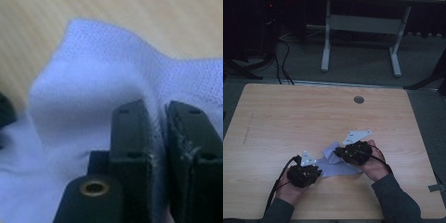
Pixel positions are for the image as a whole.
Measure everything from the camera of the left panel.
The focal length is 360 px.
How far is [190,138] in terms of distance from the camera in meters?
0.08

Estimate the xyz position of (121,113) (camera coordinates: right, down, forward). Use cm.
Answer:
(0.3, 0.0, 9.2)

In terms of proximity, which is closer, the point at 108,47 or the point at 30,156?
the point at 108,47

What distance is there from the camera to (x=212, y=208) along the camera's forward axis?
0.07 m

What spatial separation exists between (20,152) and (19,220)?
0.04 meters

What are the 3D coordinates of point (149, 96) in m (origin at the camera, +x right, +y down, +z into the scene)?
(0.010, -0.004, 0.097)

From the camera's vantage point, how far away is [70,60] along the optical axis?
0.321 ft

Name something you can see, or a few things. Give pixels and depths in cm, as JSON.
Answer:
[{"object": "sock", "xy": [101, 76], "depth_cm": 9.6}]

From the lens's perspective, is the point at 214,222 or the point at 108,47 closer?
the point at 214,222

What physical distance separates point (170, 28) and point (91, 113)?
0.16m

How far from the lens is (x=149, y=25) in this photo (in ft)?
0.79

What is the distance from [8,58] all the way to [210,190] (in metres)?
0.18

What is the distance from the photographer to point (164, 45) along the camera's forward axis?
0.23 meters

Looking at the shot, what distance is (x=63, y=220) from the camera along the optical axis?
61 mm

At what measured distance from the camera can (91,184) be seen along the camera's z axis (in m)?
0.07

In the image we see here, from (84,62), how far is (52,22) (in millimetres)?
153

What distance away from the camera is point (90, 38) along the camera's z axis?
0.330ft

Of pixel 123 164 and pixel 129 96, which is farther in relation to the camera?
pixel 129 96
